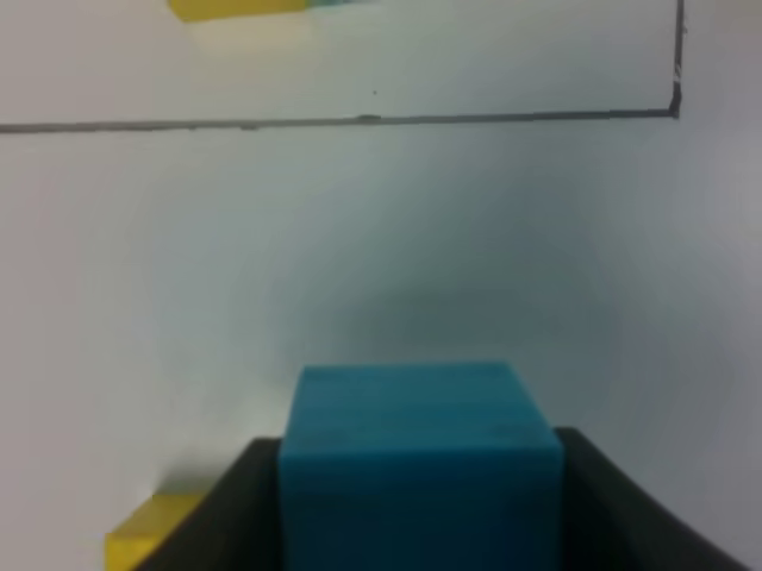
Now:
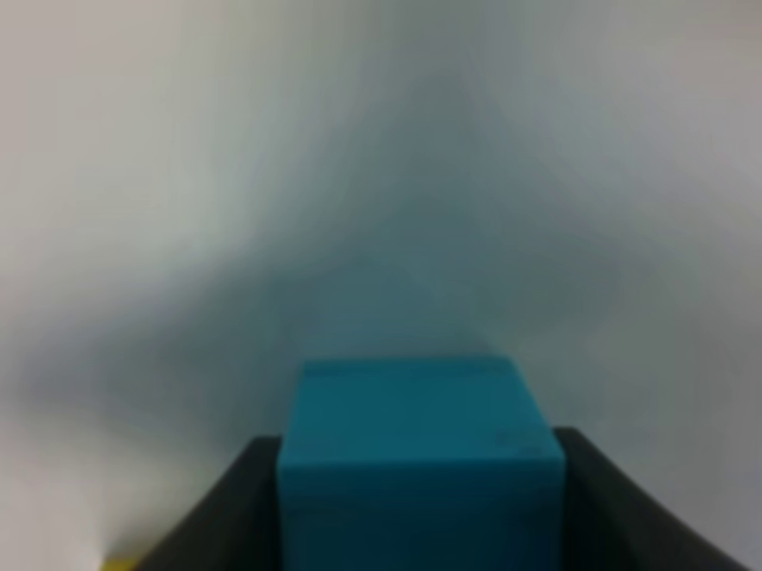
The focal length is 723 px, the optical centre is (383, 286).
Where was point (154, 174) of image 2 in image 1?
[212, 256]
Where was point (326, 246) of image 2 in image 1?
[299, 302]
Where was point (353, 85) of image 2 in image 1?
[320, 217]
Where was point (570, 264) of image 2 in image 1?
[436, 324]
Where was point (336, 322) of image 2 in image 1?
[300, 347]
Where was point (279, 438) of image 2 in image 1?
on the gripper
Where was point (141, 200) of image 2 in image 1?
[203, 269]
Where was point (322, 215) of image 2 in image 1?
[297, 285]
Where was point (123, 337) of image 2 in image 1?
[183, 344]
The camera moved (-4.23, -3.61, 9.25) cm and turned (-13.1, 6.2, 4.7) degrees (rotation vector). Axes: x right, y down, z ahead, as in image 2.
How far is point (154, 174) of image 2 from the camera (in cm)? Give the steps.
Same point in image 1: (212, 256)
Lens distortion: small
Corrected for the turn = (212, 256) rotated by (13.1, -6.2, -4.7) degrees = (110, 101)
Shift in y = 101 − 174 = -73 px
Pixels from centre = 101 − 286 = -185 px
Depth = (focal length × move down − pixels from centre × move ahead) ÷ shift = (723 × (-3.61) − (-185) × 9.25) ÷ (-73) = (-2610.03 − (-1711.25)) ÷ (-73) = -898.78 ÷ (-73) = 12.3 cm
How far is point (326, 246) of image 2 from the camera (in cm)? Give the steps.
Same point in image 1: (299, 302)
Lens distortion: small
Corrected for the turn = (299, 302) rotated by (13.1, -6.2, -4.7) degrees = (210, 144)
Shift in x = 210 − 326 = -116 px
Pixels from centre = 210 − 383 = -173 px
Depth = (focal length × move right − pixels from centre × move ahead) ÷ shift = (723 × (-4.23) − (-173) × 9.25) ÷ (-116) = (-3058.29 − (-1600.25)) ÷ (-116) = -1458.04 ÷ (-116) = 12.6 cm
